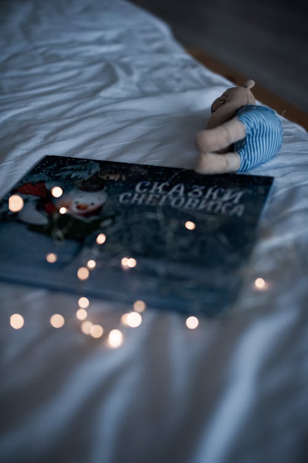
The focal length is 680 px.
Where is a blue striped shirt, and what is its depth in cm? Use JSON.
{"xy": [258, 135], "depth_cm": 86.2}
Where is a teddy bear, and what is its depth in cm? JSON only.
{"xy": [238, 134], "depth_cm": 84.6}
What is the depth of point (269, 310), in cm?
67.4
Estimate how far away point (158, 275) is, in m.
0.699
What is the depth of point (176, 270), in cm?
70.1
